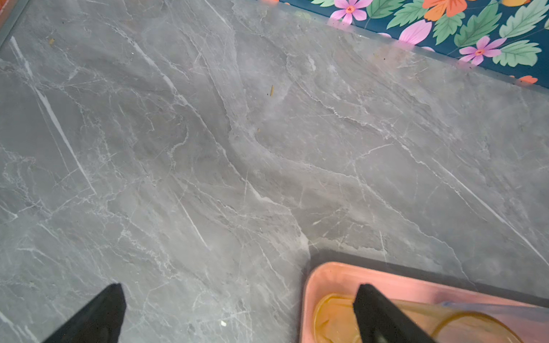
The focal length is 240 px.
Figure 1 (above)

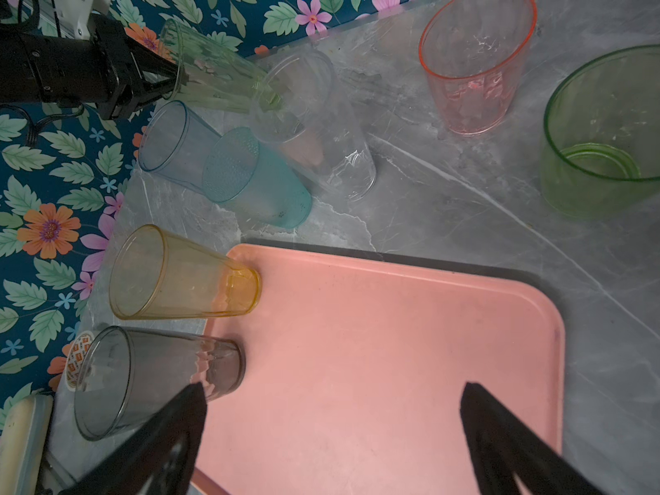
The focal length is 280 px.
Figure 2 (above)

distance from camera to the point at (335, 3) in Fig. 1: 0.398 m
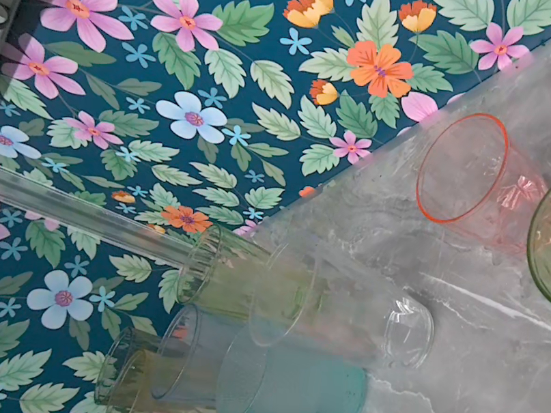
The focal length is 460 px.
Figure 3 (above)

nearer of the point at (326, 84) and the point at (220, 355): The point at (220, 355)
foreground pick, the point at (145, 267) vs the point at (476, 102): The point at (476, 102)
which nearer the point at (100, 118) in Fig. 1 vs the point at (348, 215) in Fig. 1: The point at (100, 118) in Fig. 1
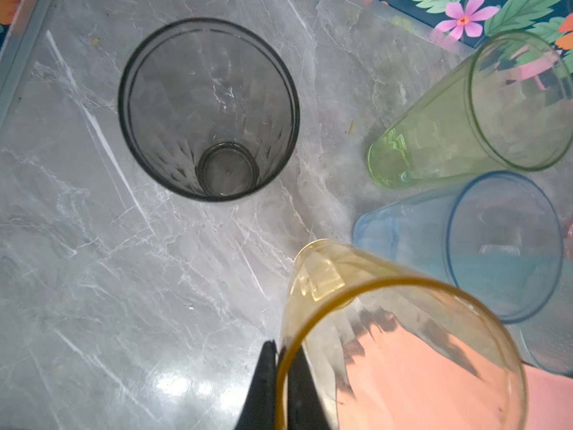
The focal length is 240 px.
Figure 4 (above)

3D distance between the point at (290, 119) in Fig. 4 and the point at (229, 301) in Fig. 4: 0.185 m
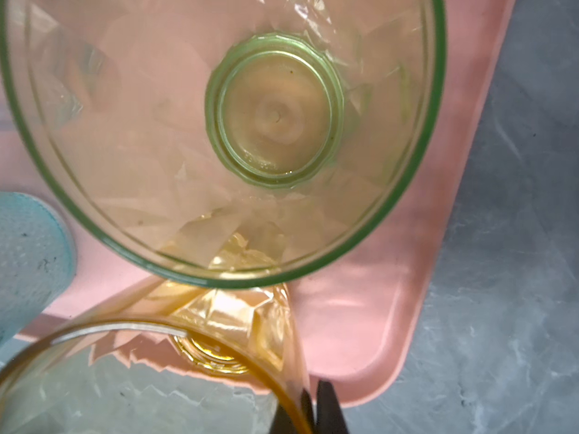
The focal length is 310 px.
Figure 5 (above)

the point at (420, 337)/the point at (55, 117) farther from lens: The point at (420, 337)
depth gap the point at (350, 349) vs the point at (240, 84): 0.023 m
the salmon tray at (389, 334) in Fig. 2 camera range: 0.276 m
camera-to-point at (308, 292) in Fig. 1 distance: 0.265 m
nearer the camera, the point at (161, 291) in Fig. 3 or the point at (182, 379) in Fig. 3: The point at (182, 379) in Fig. 3
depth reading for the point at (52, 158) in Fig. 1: 0.223 m
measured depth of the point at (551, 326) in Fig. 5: 0.160 m
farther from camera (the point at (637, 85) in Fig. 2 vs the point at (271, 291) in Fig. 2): The point at (271, 291) in Fig. 2
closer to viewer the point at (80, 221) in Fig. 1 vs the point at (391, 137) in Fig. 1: The point at (80, 221) in Fig. 1
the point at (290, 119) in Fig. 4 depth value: 0.128 m
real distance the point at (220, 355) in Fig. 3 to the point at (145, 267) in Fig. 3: 0.559 m
